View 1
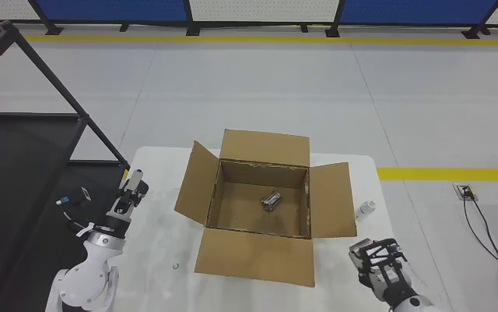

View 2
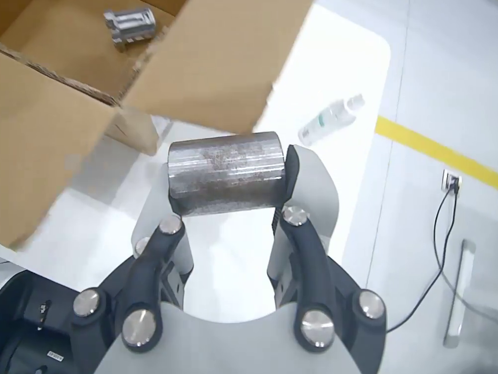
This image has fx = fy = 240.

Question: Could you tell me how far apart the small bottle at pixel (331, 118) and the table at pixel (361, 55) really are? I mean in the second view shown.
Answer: 0.237m.

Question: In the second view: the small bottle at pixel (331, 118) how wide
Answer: 0.033m.

